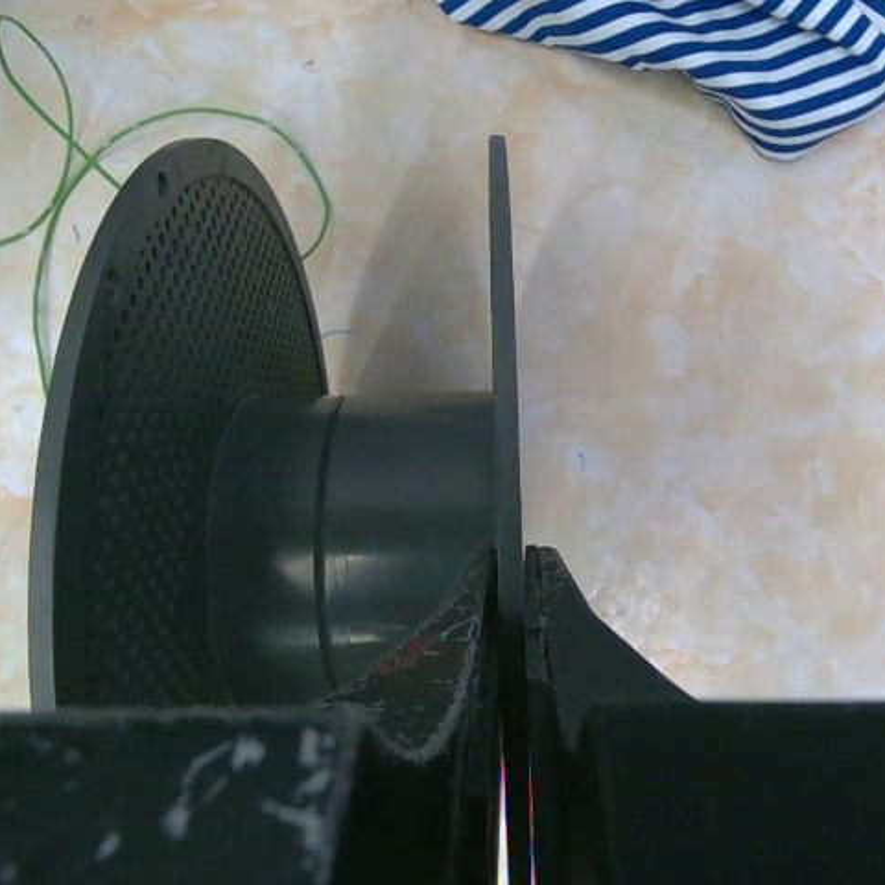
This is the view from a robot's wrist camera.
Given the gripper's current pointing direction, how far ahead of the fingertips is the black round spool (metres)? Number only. 0.020
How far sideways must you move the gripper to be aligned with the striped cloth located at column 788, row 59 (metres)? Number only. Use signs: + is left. -0.094
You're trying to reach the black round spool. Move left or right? left
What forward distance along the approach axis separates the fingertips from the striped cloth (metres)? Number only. 0.213
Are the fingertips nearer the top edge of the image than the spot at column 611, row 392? no
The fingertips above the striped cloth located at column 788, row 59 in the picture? no
